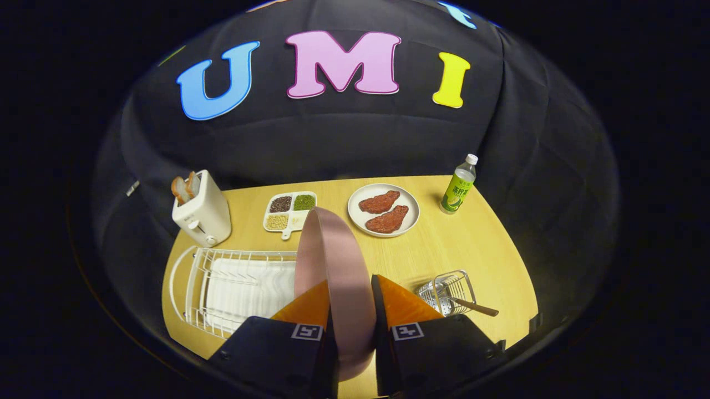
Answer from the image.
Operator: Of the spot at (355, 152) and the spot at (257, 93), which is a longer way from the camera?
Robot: The spot at (355, 152)
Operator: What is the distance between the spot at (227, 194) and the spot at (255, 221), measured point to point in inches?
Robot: 9.1 inches
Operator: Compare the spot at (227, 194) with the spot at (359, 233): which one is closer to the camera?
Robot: The spot at (359, 233)
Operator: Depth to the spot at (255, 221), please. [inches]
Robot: 18.0 inches
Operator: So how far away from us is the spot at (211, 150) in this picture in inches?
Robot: 17.7 inches
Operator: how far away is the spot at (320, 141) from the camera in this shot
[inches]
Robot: 21.8 inches
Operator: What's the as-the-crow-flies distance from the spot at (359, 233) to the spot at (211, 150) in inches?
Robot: 24.0 inches
